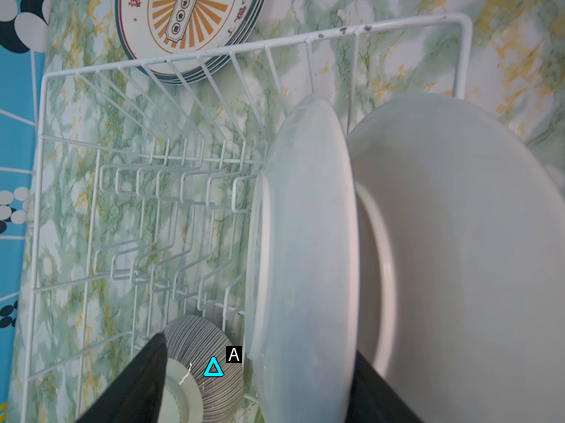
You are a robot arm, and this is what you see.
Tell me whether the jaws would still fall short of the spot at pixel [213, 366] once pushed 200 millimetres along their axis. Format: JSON {"value": false}
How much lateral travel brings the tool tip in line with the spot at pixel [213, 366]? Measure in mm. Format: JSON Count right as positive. {"right_mm": -29}
